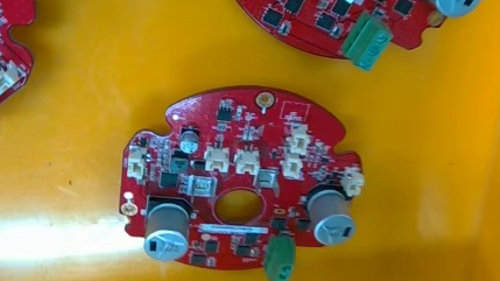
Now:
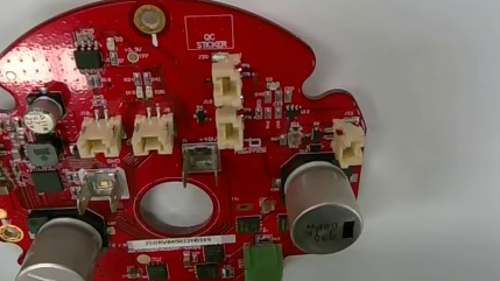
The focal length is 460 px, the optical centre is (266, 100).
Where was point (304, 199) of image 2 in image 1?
moved
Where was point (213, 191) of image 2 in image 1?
moved
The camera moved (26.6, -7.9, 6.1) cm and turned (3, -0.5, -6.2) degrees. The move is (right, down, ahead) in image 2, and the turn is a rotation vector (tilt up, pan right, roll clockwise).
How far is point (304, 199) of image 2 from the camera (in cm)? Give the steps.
Match in image 1: it moved, so can't triangulate
Depth by eye ≈ 9.9 cm
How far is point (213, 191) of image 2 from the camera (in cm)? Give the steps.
Match in image 1: it moved, so can't triangulate
Depth by eye ≈ 11.2 cm
